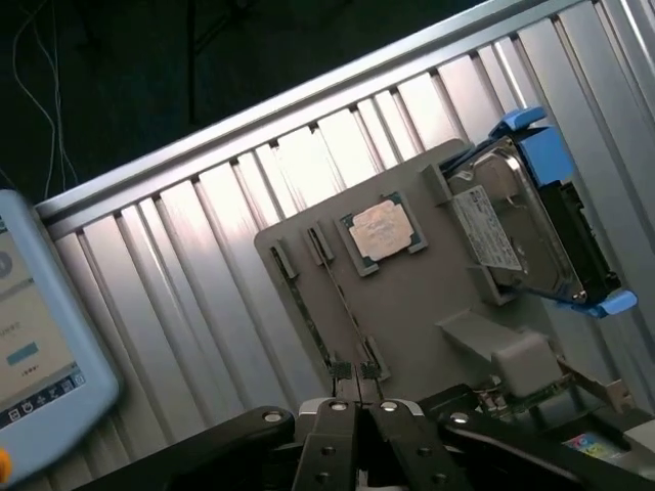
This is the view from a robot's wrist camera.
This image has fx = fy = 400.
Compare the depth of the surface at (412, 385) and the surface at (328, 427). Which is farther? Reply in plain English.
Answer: Looks like the surface at (412, 385).
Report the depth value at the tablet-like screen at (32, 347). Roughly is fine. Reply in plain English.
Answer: Roughly 34 cm.
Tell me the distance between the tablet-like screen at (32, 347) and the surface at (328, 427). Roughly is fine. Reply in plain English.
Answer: Approximately 35 cm.
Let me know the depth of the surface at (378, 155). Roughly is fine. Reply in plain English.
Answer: I'd say 36 cm.
